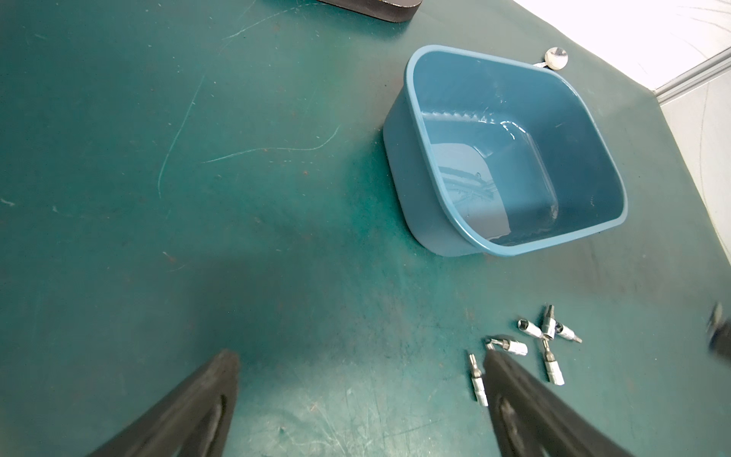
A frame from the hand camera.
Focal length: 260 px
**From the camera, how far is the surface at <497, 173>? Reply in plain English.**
The camera is separated from the surface at <497, 173> by 275 mm.

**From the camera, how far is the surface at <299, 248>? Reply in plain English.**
The camera is separated from the surface at <299, 248> by 177 mm.

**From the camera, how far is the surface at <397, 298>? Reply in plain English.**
The camera is separated from the surface at <397, 298> by 194 mm.

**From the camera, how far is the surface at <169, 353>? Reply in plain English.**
The camera is separated from the surface at <169, 353> by 135 mm.

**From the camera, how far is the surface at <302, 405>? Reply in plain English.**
The camera is separated from the surface at <302, 405> by 151 mm.

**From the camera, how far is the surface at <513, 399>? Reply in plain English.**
The camera is separated from the surface at <513, 399> by 79 mm.

